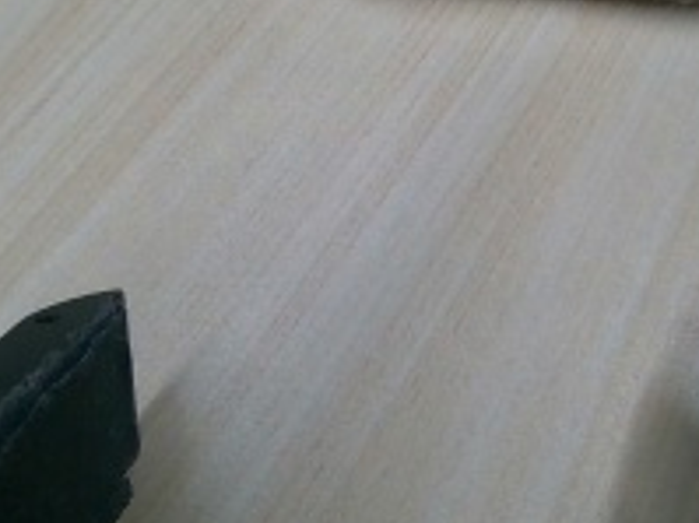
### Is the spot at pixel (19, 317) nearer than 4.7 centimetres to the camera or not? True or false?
false

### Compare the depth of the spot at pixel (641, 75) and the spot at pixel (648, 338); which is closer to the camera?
the spot at pixel (648, 338)

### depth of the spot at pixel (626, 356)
about 10.8 centimetres

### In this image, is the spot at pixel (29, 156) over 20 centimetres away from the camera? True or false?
false

